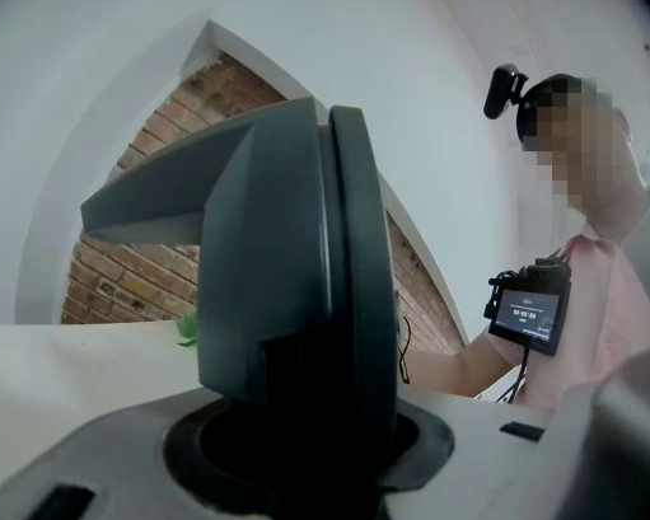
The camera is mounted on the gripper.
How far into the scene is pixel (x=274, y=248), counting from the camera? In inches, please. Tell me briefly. Pixel (x=274, y=248) sits about 3 in away.
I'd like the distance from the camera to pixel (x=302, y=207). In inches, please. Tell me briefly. Approximately 3 in.
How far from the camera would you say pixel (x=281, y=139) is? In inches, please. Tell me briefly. Estimated at 3 in.
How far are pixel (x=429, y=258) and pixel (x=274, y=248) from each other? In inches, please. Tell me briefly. Around 38 in.
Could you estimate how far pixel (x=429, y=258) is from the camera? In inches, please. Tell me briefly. It's roughly 34 in from the lens.
